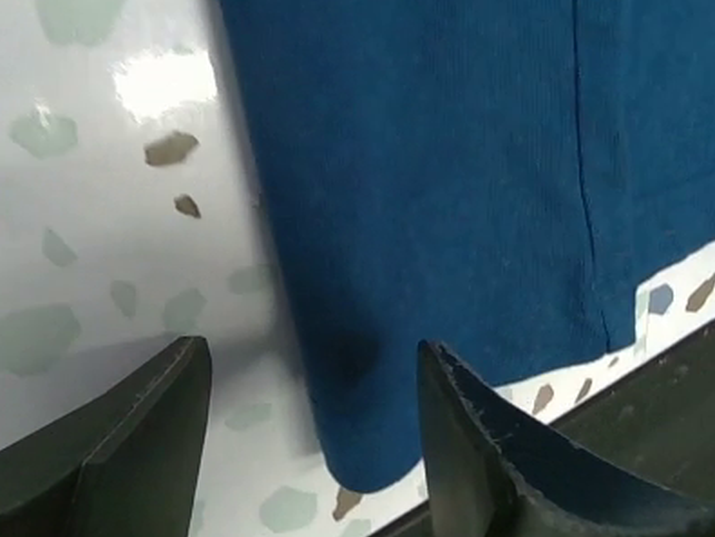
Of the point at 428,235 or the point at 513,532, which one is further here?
the point at 428,235

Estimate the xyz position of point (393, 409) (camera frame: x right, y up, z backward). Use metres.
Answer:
(0.009, -0.036, -0.183)

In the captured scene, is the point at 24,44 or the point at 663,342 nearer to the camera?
the point at 24,44

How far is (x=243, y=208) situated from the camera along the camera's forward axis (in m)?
0.146

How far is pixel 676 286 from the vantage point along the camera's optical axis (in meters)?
0.251

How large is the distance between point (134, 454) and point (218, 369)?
0.065 meters

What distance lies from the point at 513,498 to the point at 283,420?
0.109 meters

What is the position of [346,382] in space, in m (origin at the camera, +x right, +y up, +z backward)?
(-0.003, -0.027, -0.172)

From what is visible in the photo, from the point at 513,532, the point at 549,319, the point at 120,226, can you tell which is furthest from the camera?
the point at 549,319

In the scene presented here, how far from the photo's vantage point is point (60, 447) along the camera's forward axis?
8.7 centimetres

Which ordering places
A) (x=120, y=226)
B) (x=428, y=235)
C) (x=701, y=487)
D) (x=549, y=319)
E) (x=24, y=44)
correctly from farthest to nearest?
(x=701, y=487) > (x=549, y=319) > (x=428, y=235) > (x=120, y=226) > (x=24, y=44)

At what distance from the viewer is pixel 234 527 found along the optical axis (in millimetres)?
179

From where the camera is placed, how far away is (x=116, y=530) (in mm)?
86

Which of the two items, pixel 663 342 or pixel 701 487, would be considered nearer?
pixel 663 342

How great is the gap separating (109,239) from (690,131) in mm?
179

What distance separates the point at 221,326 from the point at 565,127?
0.106 m

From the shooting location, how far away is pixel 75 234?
0.423 ft

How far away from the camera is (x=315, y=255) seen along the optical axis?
0.156 meters

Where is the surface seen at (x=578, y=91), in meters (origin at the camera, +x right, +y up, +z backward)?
(0.058, 0.047, -0.185)

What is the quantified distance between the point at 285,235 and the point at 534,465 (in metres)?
0.082

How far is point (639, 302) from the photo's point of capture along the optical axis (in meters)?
0.241

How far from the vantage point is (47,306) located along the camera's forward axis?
0.431 ft
